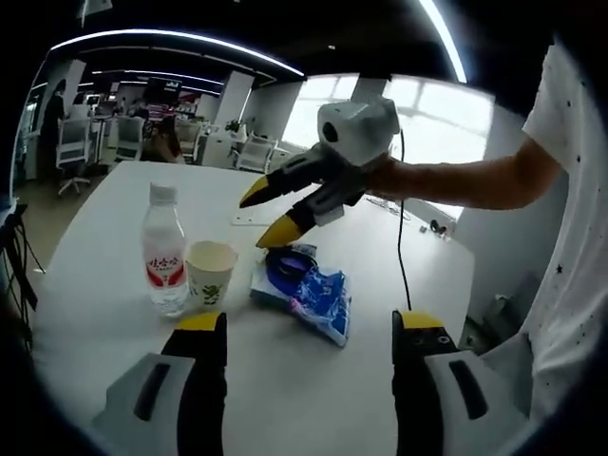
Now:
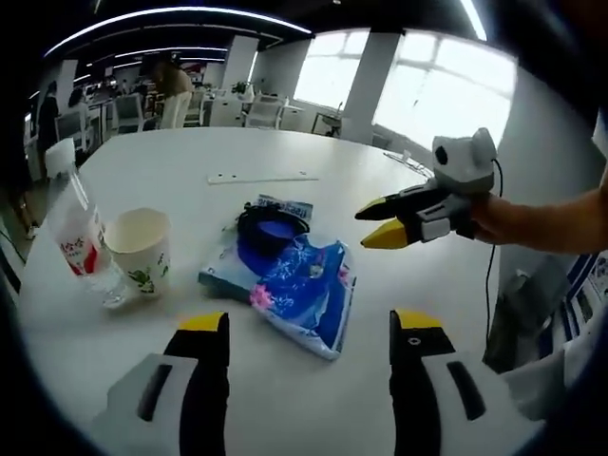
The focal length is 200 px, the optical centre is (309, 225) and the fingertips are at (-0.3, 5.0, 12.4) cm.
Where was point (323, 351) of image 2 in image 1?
[337, 337]
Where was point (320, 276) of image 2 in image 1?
[330, 294]
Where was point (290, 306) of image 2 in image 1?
[314, 310]
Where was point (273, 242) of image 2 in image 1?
[294, 272]
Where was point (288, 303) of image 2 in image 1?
[314, 308]
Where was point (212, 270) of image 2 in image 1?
[259, 287]
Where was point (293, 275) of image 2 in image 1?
[313, 292]
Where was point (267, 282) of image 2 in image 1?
[297, 296]
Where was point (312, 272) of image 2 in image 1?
[324, 290]
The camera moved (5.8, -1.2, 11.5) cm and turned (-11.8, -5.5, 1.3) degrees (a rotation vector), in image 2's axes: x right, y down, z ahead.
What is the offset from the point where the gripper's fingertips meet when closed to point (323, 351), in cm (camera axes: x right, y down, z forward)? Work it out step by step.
Same point in image 1: (337, 337)
Lens distortion: noticeable, but triangulation still works here
Without the rotation = (337, 337) rotated by (11.8, 5.5, -1.3) degrees = (356, 288)
Parallax in y = 288 − 351 = -63 px
Pixels from centre = 288 − 225 = 63 px
Depth = (focal length × move down − pixels from centre × move ahead) / parallax = (200 × (-1.2) − 63 × 11.5) / (-63) = (-240 − 724.5) / (-63) = -964.5 / (-63) = 15.3 cm
Right of the camera ≈ 1.2 cm
Down from the camera ≈ 11.3 cm
From the fingertips = (right, down, depth) − fingertips = (1.2, 11.3, 15.3) − (-0.3, 5.0, 12.4) = (1.5, 6.3, 2.9) cm
Between the fingers? no
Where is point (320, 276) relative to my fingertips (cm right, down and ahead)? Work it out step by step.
Same point in image 1: (330, 294)
Lens distortion: too large to triangulate
Depth ≈ 21.9 cm
Right of the camera = (x − centre x) × depth / focal length = (320 − 309) × 21.9 / 200 = 1.2 cm
Down from the camera = (y − centre y) × depth / focal length = (276 − 225) × 21.9 / 200 = 5.6 cm
From the fingertips = (right, down, depth) − fingertips = (1.2, 5.6, 21.9) − (-0.3, 5.0, 12.4) = (1.5, 0.6, 9.5) cm
Between the fingers? no
